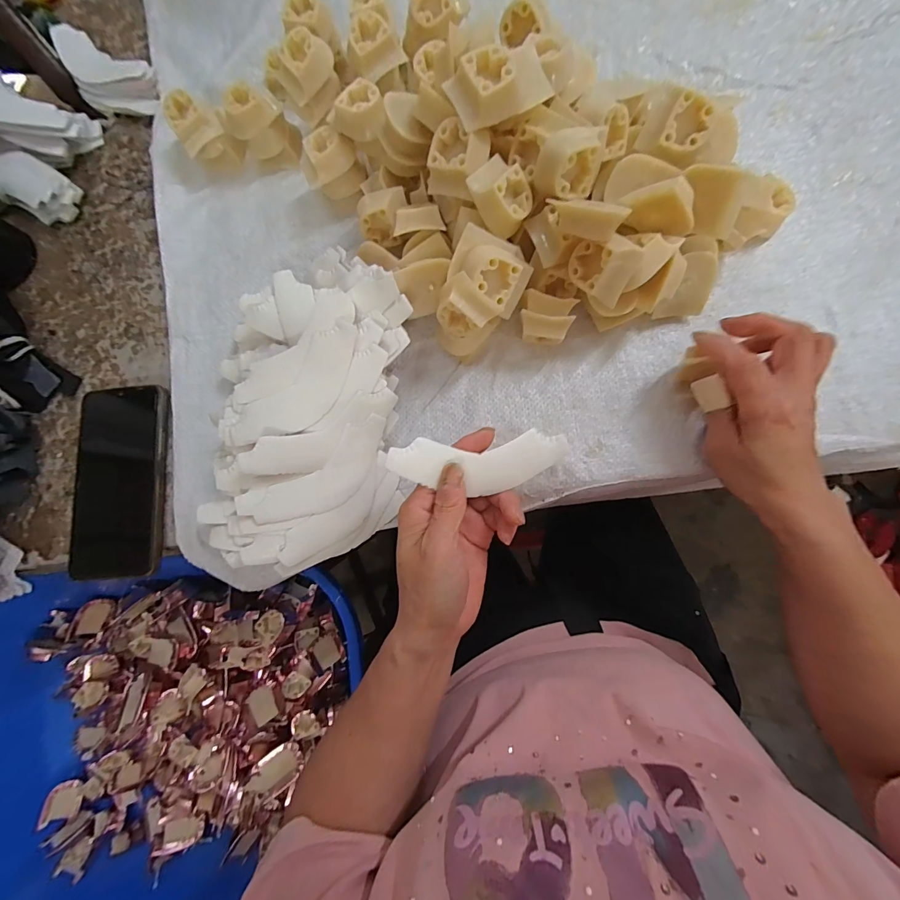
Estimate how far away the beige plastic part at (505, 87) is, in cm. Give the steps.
Edges: (451, 102), (540, 62)
Real size across the line of sight ≈ 6.1 cm
Size in pixels = √((540 - 451)² + (102 - 62)²) = 98 px
Focal length ≈ 380 px
Distance = focal length · real size / size in pixels = 380 · 6.1 / 98 = 23.7 cm
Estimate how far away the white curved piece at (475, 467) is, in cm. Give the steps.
Edges: (384, 465), (566, 452)
Real size across the line of sight ≈ 11.9 cm
Size in pixels = √((566 - 384)² + (465 - 452)²) = 182 px
Distance = focal length · real size / size in pixels = 380 · 11.9 / 182 = 24.8 cm
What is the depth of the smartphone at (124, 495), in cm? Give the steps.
Edges: (125, 387), (114, 579)
Real size across the line of sight ≈ 16.5 cm
Size in pixels = √((125 - 114)² + (579 - 387)²) = 192 px
Distance = focal length · real size / size in pixels = 380 · 16.5 / 192 = 32.7 cm
